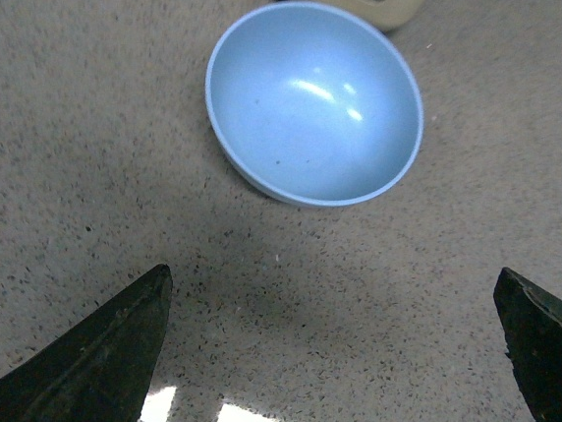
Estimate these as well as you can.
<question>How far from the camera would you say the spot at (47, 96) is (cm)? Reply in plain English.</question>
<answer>The camera sees the spot at (47, 96) at a depth of 24.7cm.</answer>
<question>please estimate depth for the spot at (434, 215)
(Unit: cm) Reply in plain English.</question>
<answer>Looking through the camera, the spot at (434, 215) is about 28.4cm away.</answer>
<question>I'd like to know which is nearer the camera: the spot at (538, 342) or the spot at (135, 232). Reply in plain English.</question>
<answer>In the comparison between the spot at (538, 342) and the spot at (135, 232), the closer to the camera is the spot at (538, 342).</answer>
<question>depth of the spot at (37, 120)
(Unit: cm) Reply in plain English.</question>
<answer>From the lens, the spot at (37, 120) is about 24.1cm away.</answer>
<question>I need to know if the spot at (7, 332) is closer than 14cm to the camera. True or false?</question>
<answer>false</answer>
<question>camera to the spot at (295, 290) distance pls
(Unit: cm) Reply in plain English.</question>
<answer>The spot at (295, 290) lies at roughly 24.3cm from the camera.</answer>
